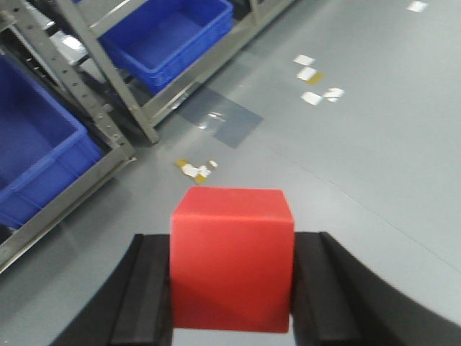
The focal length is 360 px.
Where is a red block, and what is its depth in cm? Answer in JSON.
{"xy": [233, 234], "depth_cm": 10.4}
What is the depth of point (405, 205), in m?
1.06
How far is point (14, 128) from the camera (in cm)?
162.4
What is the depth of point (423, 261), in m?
1.00
